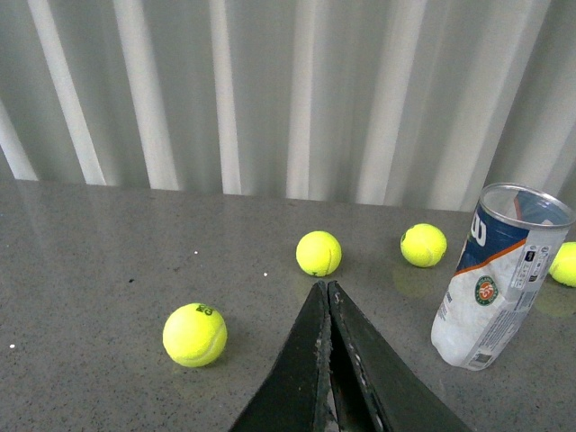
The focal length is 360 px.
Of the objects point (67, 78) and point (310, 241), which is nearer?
point (310, 241)

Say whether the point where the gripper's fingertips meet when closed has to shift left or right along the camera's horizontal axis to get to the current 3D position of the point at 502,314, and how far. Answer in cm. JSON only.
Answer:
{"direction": "right", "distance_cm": 19.5}

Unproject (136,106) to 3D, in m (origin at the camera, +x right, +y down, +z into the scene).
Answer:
(-0.283, -0.214, 0.668)

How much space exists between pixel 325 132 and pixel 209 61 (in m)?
0.24

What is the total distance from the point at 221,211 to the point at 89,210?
0.814 ft

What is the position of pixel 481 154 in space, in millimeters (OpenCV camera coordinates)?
(361, -124, 662)

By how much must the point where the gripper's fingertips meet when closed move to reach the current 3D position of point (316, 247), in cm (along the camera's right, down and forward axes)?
(3.2, 1.5, 41.3)

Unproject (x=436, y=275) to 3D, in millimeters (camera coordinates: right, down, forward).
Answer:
(230, 84, 555)

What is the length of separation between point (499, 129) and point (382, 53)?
0.26 m

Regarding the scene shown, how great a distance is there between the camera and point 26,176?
2.557 ft

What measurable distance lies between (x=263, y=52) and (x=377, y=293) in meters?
0.44

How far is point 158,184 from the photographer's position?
76.1 centimetres

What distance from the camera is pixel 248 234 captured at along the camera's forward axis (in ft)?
2.06

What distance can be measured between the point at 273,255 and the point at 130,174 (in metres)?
0.42

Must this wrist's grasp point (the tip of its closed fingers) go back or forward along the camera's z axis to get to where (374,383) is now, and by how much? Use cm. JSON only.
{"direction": "back", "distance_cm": 3.8}

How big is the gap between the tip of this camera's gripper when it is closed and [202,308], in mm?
310

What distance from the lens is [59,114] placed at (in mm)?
707

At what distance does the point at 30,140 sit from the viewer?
2.431 ft

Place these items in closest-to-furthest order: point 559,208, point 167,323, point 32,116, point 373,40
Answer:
point 559,208, point 167,323, point 373,40, point 32,116

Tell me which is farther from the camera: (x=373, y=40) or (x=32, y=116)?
(x=32, y=116)

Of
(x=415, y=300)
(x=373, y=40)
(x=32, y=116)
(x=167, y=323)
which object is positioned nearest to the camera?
(x=167, y=323)

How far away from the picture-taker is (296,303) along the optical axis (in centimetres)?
48.7

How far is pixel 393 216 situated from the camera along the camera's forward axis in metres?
0.71

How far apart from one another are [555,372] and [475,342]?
131 millimetres

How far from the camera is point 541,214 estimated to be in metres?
0.33

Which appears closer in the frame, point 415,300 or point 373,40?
point 415,300

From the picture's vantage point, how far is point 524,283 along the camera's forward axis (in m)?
0.31
